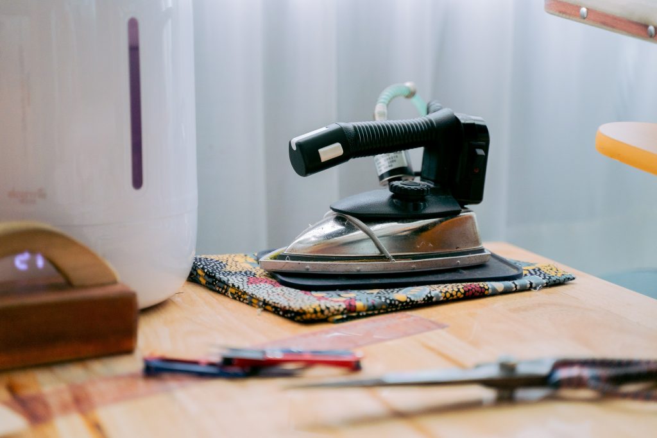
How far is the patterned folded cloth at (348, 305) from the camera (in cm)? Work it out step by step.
Edges: (190, 269), (576, 278)
Real span across the line of sight ≈ 31.5 cm
Span in pixels = √((576 − 190)² + (278 − 269)²) = 386 px
Focal length ≈ 1330 px
Depth = focal length × real span ÷ span in pixels = 1330 × 31.5 ÷ 386 = 108.5 cm
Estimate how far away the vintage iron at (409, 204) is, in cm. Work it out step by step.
Edges: (262, 268), (521, 269)
Real span across the line of sight ≈ 22.2 cm
Span in pixels = √((521 − 262)² + (269 − 268)²) = 259 px
Depth = focal length × real span ÷ span in pixels = 1330 × 22.2 ÷ 259 = 114.0 cm
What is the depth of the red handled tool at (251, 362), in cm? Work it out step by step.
Edges: (143, 362), (360, 362)
Real span across the line of sight ≈ 15.6 cm
Span in pixels = 360 − 143 = 217 px
Depth = focal length × real span ÷ span in pixels = 1330 × 15.6 ÷ 217 = 95.6 cm
